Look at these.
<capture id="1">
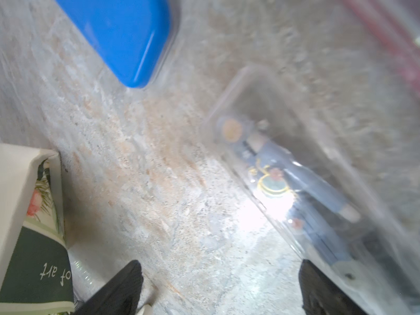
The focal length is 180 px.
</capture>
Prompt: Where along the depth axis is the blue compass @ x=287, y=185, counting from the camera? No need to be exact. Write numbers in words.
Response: ten centimetres

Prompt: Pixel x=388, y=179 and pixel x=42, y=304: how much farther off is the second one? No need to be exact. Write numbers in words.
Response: twelve centimetres

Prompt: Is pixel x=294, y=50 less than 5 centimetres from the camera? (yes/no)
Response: no

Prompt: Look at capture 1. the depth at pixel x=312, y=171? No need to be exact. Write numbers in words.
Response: nine centimetres

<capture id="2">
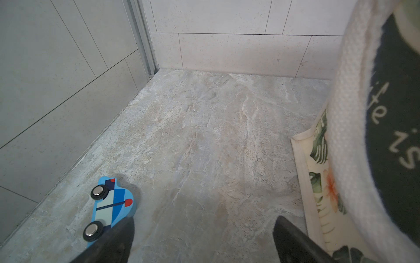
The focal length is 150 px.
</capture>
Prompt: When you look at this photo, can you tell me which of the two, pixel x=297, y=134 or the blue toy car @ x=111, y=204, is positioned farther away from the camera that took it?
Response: pixel x=297, y=134

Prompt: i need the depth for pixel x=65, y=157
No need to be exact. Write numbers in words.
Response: twenty-five centimetres

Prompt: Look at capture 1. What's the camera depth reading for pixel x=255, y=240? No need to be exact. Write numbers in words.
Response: twelve centimetres

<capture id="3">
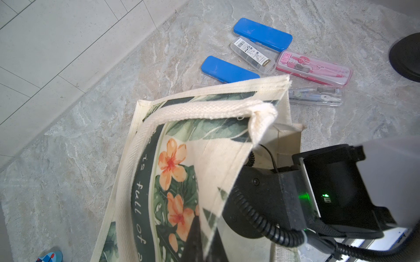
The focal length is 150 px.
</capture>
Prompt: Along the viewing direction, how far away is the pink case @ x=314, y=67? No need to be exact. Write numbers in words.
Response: thirty-five centimetres

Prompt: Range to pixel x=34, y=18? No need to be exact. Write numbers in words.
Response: thirty-four centimetres

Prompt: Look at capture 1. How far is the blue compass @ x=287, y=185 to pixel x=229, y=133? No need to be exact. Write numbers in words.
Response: four centimetres

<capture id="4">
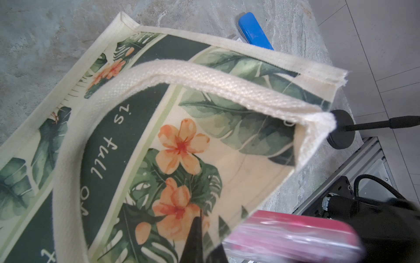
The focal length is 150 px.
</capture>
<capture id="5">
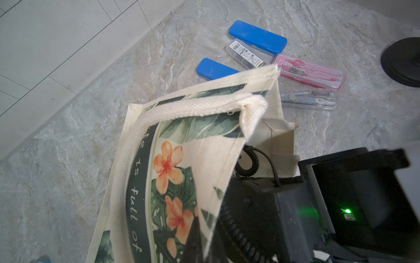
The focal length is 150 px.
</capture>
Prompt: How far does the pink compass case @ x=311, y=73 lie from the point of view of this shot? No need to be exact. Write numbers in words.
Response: thirty-five centimetres

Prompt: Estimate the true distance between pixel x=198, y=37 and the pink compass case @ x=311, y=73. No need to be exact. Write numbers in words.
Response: thirty-three centimetres

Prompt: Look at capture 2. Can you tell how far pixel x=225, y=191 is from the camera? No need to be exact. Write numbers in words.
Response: eighteen centimetres

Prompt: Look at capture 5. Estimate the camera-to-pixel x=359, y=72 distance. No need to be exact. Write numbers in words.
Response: thirty-four centimetres

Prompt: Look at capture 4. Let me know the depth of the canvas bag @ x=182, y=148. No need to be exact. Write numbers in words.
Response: twelve centimetres

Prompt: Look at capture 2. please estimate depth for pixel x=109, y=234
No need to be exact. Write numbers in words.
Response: eight centimetres

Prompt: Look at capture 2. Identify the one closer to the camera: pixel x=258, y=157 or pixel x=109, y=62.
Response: pixel x=258, y=157

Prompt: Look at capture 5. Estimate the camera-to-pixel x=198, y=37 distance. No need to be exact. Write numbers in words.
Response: forty-five centimetres

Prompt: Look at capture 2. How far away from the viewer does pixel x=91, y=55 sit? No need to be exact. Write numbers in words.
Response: twenty-eight centimetres

